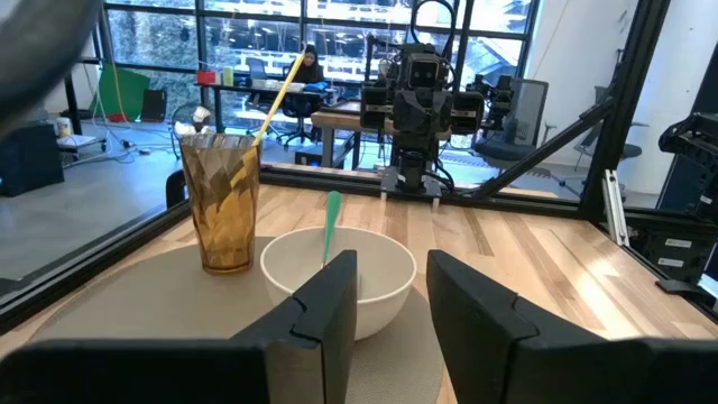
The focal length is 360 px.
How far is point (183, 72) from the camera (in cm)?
444.2
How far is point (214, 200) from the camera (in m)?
0.40
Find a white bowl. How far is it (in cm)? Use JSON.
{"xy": [290, 262], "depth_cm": 39.4}
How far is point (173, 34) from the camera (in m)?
4.31
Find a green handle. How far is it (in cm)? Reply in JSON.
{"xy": [334, 196], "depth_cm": 44.4}
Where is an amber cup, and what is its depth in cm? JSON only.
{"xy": [220, 156], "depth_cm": 38.6}
